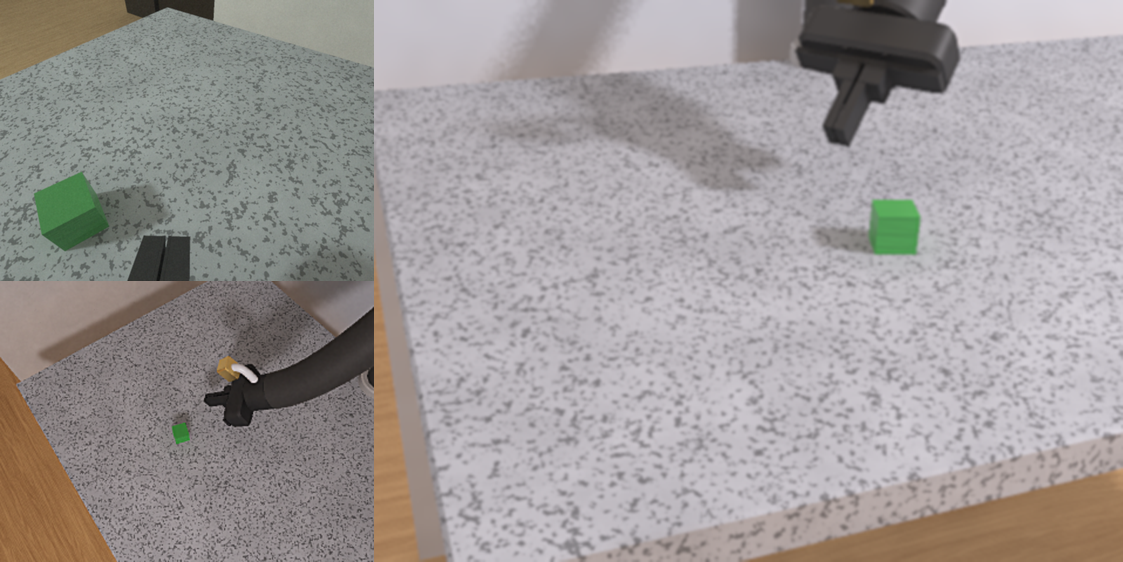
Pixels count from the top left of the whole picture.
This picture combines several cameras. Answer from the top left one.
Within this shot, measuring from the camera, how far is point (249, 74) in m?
0.28

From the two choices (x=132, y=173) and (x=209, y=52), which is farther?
(x=209, y=52)

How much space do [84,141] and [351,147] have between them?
238mm

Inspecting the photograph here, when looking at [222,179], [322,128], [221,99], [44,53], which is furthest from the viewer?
[44,53]

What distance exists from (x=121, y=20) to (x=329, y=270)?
7.657 ft

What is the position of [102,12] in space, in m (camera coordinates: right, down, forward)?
(-0.810, -1.231, 2.201)

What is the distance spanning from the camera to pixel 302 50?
0.31 m

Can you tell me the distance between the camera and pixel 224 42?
0.33 metres

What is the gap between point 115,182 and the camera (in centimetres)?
18.2

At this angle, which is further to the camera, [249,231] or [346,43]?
[346,43]

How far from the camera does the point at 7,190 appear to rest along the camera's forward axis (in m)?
0.18

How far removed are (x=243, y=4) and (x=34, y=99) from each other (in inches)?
18.41

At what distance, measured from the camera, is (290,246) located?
14.6 cm

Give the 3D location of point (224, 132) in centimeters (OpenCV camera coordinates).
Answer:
(3.5, -0.8, 21.5)

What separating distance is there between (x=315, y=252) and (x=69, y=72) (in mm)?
315

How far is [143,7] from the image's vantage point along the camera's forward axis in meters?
1.99

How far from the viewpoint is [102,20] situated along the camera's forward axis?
2057 mm

